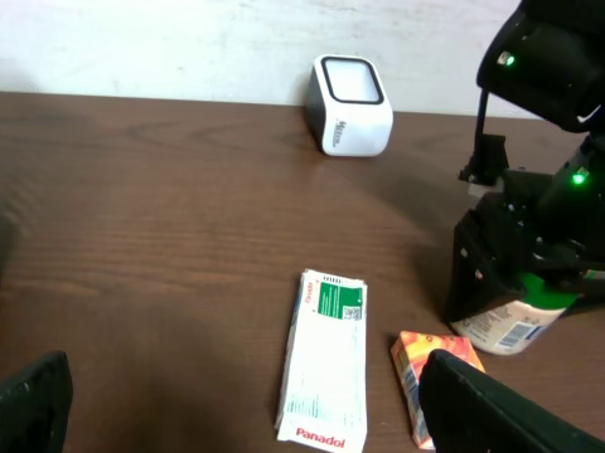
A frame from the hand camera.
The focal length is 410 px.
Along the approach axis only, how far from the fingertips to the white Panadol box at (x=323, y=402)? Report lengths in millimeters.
About 110mm.

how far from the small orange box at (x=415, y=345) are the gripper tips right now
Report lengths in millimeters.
About 232mm.

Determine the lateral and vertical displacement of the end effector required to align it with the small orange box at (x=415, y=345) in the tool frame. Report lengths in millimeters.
120mm to the right, then 129mm down.

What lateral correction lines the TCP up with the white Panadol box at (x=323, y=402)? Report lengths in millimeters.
49mm to the right.

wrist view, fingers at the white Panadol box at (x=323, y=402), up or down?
Down.

